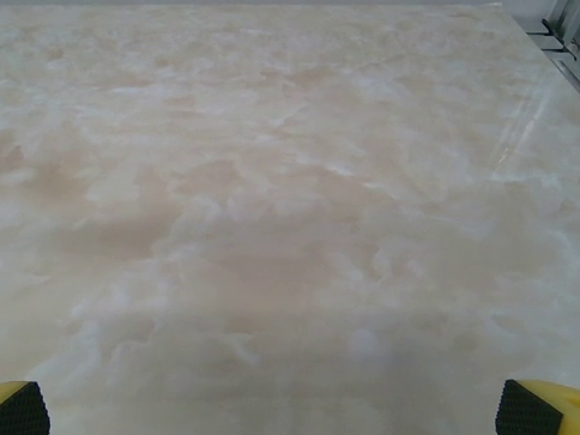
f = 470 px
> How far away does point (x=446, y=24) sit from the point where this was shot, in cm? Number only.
40.4
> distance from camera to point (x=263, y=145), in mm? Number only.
279
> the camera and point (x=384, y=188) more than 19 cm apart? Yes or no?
Yes
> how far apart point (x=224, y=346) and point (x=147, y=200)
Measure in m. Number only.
0.094
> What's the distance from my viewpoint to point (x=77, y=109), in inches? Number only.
11.5
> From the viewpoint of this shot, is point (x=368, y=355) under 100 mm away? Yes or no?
No
